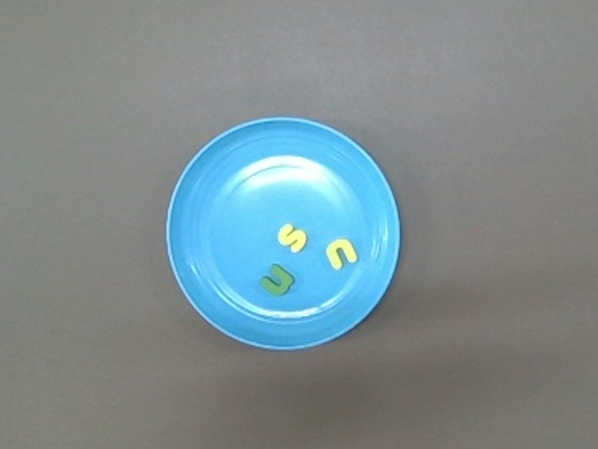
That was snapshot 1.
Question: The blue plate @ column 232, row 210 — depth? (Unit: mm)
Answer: 549

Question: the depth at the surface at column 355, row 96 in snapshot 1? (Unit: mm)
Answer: 535

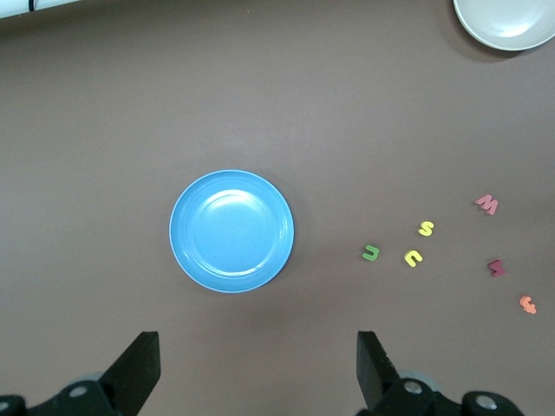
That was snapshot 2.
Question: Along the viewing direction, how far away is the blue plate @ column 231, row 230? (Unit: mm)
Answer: 553

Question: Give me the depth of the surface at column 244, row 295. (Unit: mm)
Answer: 566

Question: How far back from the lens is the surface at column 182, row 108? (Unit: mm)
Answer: 547

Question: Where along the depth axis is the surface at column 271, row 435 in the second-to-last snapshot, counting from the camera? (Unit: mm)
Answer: 568

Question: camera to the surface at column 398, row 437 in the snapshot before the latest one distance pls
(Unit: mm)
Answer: 556

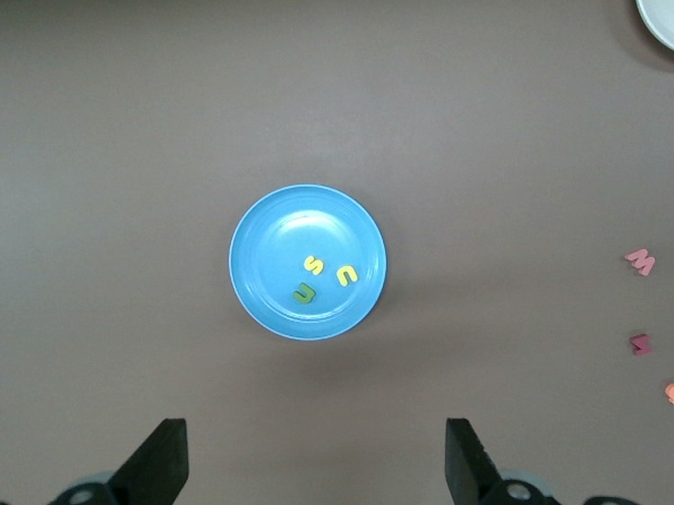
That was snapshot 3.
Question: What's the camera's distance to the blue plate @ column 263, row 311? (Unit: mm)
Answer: 570

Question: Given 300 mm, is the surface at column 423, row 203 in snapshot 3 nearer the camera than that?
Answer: no

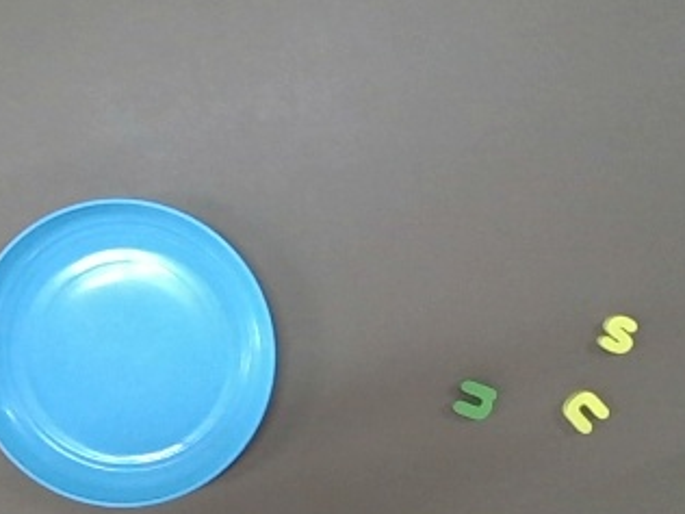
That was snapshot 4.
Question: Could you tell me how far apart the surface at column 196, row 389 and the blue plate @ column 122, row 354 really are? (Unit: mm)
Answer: 54

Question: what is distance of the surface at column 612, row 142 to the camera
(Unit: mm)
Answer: 568

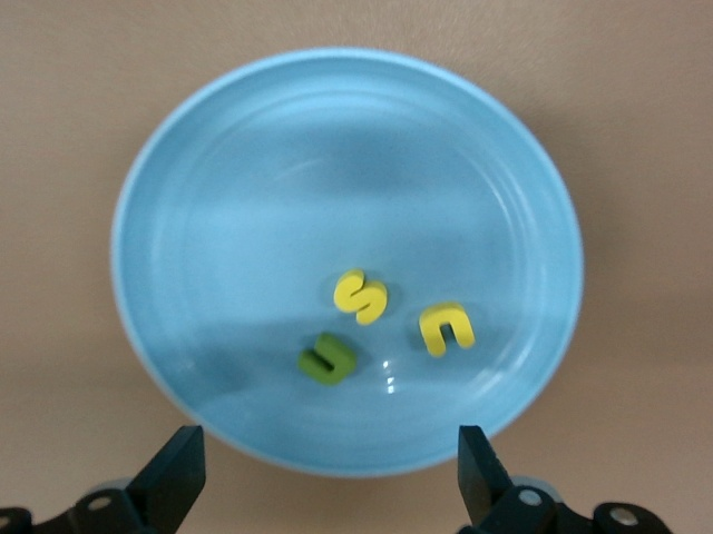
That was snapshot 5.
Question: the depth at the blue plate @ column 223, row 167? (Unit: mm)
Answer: 182

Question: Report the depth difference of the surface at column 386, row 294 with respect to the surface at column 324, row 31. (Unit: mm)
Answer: 29

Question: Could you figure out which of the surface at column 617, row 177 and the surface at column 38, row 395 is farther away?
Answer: surface at column 38, row 395

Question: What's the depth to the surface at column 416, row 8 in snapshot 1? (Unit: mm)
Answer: 524

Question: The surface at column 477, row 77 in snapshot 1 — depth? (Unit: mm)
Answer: 523

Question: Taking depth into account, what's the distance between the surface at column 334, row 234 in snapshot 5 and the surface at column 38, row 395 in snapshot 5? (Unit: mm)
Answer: 200

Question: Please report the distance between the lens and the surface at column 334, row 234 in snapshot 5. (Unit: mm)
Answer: 194

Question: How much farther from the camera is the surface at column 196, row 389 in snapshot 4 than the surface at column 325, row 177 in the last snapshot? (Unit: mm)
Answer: 354

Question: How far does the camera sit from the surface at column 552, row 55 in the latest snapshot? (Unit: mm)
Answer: 168

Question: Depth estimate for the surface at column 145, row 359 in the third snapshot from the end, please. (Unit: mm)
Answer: 604

